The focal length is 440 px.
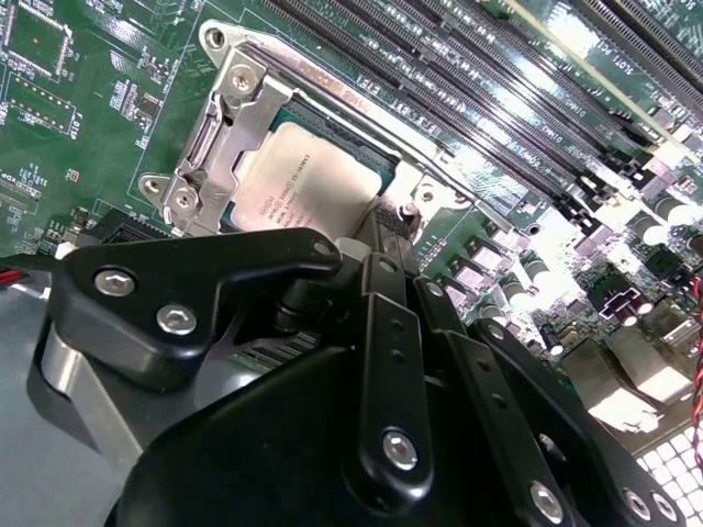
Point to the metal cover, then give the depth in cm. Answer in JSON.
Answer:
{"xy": [236, 136], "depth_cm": 13.6}

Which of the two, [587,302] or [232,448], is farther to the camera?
[587,302]

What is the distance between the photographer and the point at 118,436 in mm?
66

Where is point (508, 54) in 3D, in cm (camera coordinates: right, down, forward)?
(4.6, -6.1, 12.7)

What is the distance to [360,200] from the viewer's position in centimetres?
14.6

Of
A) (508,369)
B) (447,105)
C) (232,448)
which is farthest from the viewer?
(447,105)

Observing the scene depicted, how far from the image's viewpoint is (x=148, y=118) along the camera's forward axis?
14.0cm

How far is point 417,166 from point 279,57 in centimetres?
5.4

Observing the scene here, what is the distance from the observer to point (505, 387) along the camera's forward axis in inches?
3.49

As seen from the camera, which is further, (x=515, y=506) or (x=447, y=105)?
(x=447, y=105)

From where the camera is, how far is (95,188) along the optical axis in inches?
6.04

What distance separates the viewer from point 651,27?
0.121 metres

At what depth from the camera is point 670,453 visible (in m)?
0.164

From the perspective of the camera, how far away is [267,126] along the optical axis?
5.28 inches

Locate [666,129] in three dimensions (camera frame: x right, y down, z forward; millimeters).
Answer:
(101, -42, 137)

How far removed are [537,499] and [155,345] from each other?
0.204ft

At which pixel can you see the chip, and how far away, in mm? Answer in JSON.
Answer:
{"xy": [313, 181], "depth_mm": 142}

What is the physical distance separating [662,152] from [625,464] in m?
0.090

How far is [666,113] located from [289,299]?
131 mm

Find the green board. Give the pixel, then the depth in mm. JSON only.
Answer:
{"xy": [100, 122], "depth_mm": 141}
